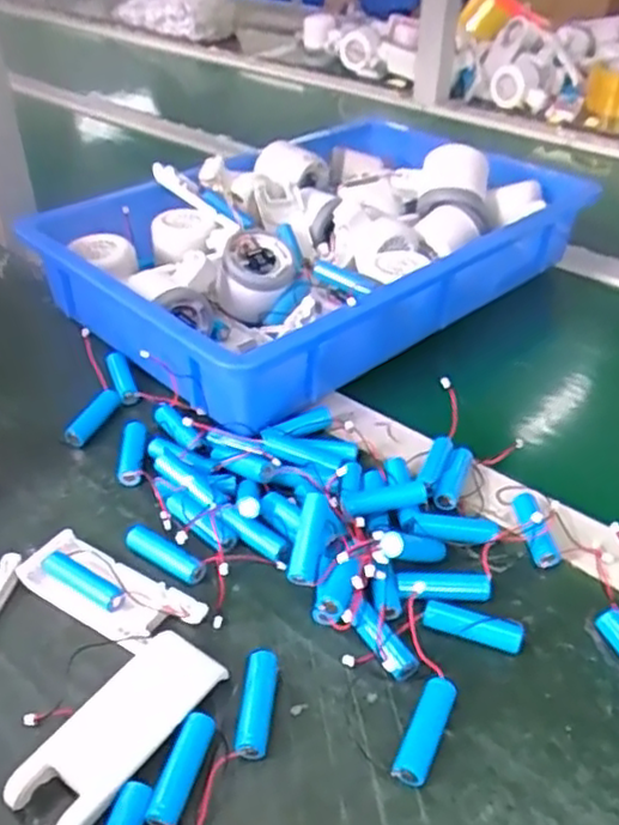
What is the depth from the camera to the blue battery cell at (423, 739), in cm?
34.5
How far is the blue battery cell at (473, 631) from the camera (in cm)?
39.0
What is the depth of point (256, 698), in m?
0.346
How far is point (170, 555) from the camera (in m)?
0.417
